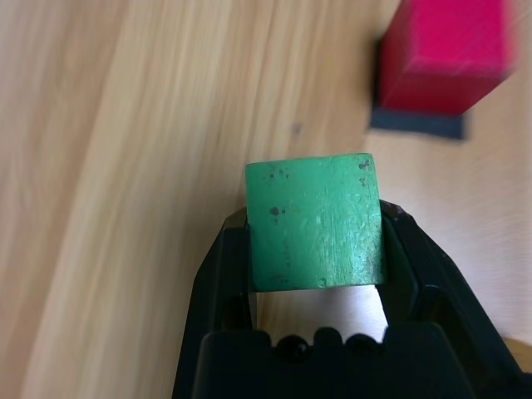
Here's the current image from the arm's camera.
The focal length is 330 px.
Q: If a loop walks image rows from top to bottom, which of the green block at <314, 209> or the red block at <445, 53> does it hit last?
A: the green block
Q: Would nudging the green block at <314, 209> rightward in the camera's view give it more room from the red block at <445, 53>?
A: no
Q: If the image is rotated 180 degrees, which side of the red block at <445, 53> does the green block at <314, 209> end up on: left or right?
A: right
